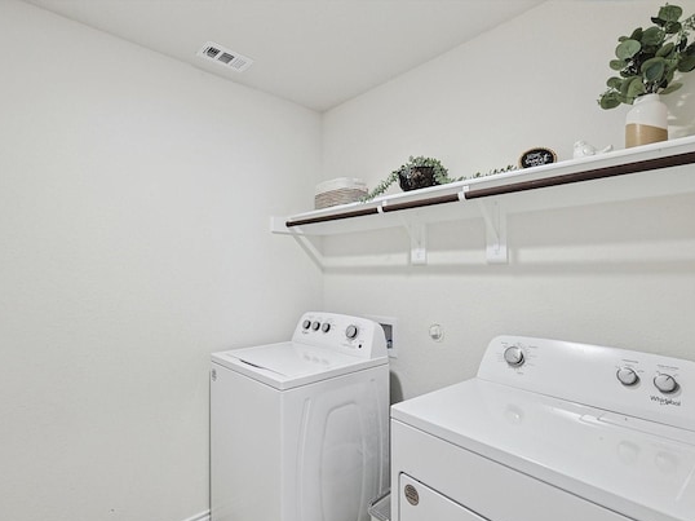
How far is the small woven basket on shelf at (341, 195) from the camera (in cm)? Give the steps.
Endpoints: (314, 196), (367, 186)
Physical size ~ 30.2 cm
Apparent size = sqrt((367 - 314)**2 + (196 - 186)**2) = 54 px
Focal length ~ 370 px
Distance = focal length * physical size / apparent size = 370 * 30.2 / 54 = 206.9 cm
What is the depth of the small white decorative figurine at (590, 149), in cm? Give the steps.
Endpoints: (572, 152), (613, 146)
Physical size ~ 13.8 cm
Apparent size = sqrt((613 - 572)**2 + (152 - 146)**2) = 41 px
Distance = focal length * physical size / apparent size = 370 * 13.8 / 41 = 124.5 cm
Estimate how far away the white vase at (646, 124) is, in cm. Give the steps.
Endpoints: (646, 94), (646, 145)
Physical size ~ 15.0 cm
Apparent size = 145 - 94 = 51 px
Distance = focal length * physical size / apparent size = 370 * 15.0 / 51 = 108.8 cm
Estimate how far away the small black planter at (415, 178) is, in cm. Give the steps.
Endpoints: (398, 181), (435, 173)
Physical size ~ 16.6 cm
Apparent size = sqrt((435 - 398)**2 + (181 - 173)**2) = 38 px
Distance = focal length * physical size / apparent size = 370 * 16.6 / 38 = 161.6 cm
